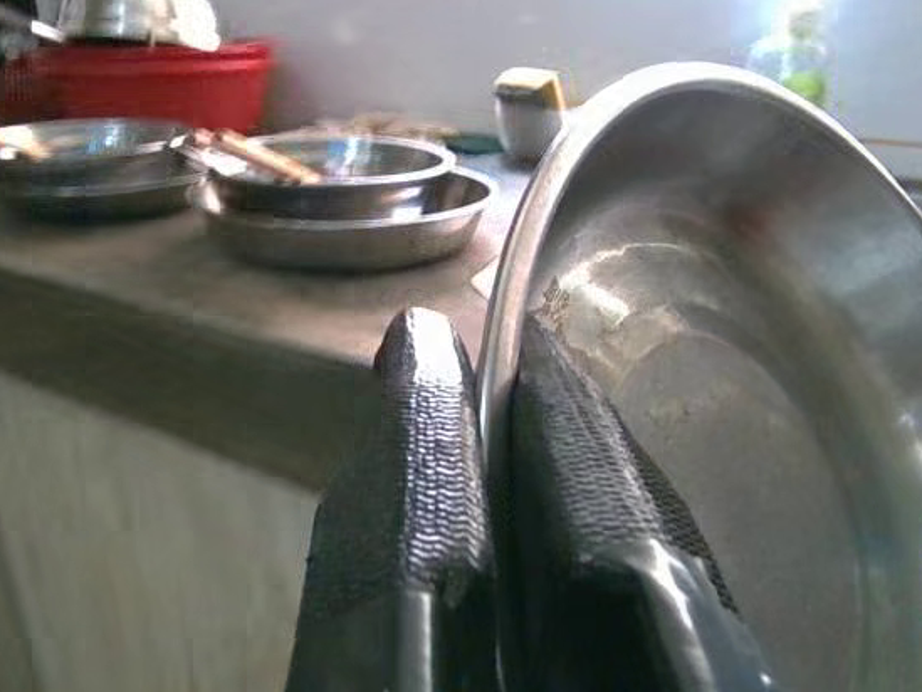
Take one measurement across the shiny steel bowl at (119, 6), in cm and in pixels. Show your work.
Actual span ≈ 15.8 cm
Opposite edges: (63, 2), (215, 15)
Span in the image = √((215 - 63)² + (15 - 2)²) = 153 px
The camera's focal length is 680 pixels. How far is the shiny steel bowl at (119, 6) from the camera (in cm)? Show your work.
Depth = focal length × actual span / span in the image = 680 × 15.8 / 153 = 70.2 cm
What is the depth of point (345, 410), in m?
0.284
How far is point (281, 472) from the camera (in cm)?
31.9
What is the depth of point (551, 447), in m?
0.068
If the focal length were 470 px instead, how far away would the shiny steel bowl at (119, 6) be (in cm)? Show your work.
Depth = focal length × actual span / span in the image = 470 × 15.8 / 153 = 48.5 cm
